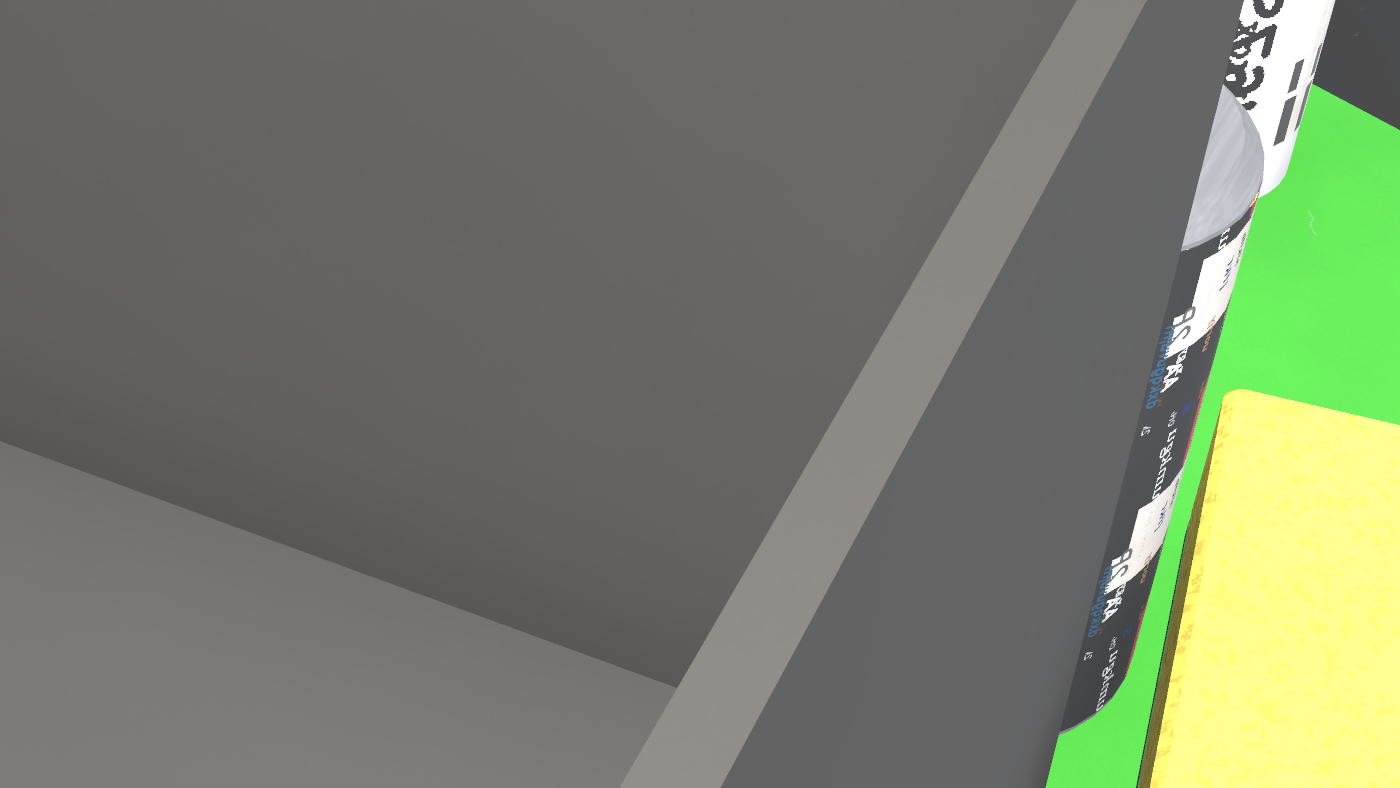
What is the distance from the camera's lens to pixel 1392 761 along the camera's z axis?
1.399ft

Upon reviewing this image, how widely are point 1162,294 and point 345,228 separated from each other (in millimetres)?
142

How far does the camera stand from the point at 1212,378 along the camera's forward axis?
0.559 m

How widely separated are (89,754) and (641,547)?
0.103m

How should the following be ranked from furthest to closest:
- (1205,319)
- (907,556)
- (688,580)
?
1. (688,580)
2. (1205,319)
3. (907,556)

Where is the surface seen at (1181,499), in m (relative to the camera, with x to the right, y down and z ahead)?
(0.098, 0.022, 0.529)

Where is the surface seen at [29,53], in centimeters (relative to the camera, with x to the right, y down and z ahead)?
(-11.4, -5.8, 44.3)

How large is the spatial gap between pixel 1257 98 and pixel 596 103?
0.234 m

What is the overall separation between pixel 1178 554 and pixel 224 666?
18.8 centimetres

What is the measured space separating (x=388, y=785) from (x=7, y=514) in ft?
0.328

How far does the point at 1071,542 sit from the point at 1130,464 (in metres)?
0.068

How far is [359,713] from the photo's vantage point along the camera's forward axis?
467mm

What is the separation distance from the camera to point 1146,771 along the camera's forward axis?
1.460ft

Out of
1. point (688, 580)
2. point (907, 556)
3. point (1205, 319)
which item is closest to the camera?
point (907, 556)

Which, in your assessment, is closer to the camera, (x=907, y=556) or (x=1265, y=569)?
(x=907, y=556)

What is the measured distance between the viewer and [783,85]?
1.261 feet

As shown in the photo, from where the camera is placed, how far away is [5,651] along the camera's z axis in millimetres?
471

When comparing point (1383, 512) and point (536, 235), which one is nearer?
point (536, 235)

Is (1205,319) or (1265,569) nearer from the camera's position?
(1205,319)

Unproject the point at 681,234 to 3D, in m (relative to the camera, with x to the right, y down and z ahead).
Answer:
(-0.003, -0.025, 0.410)

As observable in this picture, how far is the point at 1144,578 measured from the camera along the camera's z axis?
1.509 ft

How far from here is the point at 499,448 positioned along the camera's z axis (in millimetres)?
456

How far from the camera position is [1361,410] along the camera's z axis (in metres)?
0.554
